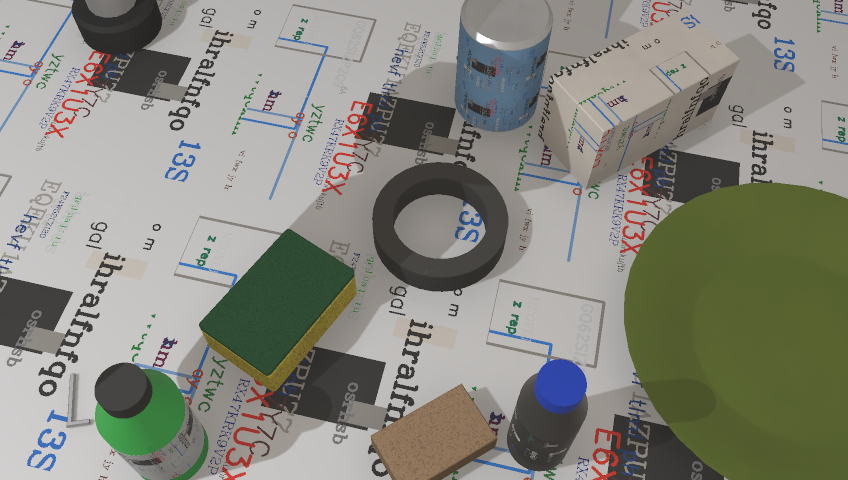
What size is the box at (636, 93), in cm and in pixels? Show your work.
Physical span ≈ 16.5 cm
Edge pixels: (546, 144), (724, 45)
Apparent span = √((724 − 546)² + (144 − 45)²) = 204 px
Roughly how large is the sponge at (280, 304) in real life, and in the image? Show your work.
Physical span ≈ 10.5 cm
Edge pixels: (233, 362), (325, 252)
Apparent span = √((325 − 233)² + (362 − 252)²) = 143 px
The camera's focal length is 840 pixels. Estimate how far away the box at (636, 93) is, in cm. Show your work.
Distance from the camera = focal length × physical span / apparent span = 840 × 16.5 / 204 = 67.9 cm
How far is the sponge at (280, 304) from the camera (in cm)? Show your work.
Distance from the camera = focal length × physical span / apparent span = 840 × 10.5 / 143 = 61.7 cm
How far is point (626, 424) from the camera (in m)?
0.610
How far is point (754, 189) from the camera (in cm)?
69.0
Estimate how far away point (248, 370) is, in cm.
61.2
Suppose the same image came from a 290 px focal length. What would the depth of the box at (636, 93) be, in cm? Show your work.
Distance from the camera = focal length × physical span / apparent span = 290 × 16.5 / 204 = 23.5 cm
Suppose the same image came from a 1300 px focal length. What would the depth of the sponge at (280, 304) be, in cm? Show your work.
Distance from the camera = focal length × physical span / apparent span = 1300 × 10.5 / 143 = 95.5 cm
